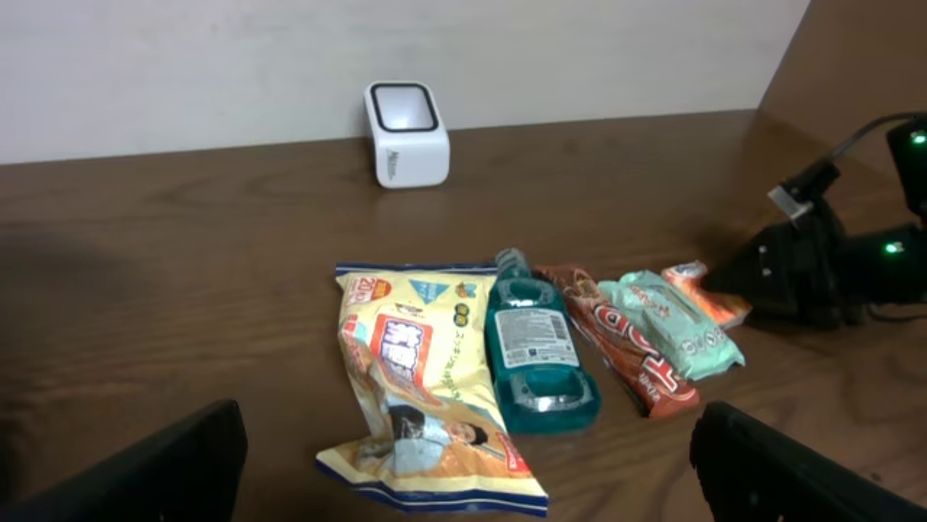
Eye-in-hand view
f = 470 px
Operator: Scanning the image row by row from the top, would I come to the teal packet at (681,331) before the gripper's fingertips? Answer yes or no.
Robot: Yes.
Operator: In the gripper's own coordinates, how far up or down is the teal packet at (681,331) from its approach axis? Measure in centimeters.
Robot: Go 15.9 centimeters down.
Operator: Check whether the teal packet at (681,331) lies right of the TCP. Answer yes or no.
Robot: yes
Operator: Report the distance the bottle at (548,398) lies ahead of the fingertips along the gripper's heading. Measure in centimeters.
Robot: Close to 18.2 centimeters.
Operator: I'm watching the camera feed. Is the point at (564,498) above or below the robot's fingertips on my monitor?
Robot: In the frame, the point at (564,498) is below the robot's fingertips.
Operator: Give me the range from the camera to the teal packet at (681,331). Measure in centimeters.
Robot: That's 40.3 centimeters.
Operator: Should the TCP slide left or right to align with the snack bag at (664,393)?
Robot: My answer: right.
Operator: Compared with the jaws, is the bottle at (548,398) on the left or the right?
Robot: The answer is right.
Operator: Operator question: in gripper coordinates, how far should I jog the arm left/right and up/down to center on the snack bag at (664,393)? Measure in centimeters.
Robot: You'd move 15.3 centimeters right and 18.0 centimeters down.
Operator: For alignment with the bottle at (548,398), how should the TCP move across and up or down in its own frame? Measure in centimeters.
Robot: Move 5.7 centimeters right and 15.7 centimeters down.
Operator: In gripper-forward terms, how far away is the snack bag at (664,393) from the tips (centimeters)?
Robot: 21.1 centimeters in the pointing direction.
